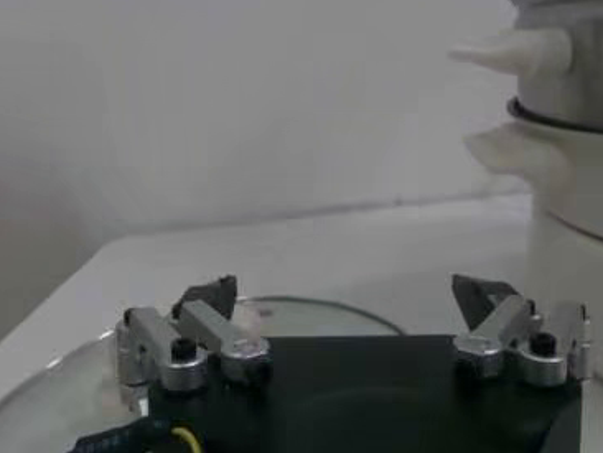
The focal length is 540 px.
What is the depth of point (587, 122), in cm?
27.2
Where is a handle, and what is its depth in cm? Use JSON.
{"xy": [528, 53], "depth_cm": 28.1}
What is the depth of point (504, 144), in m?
0.32
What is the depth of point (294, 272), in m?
0.50
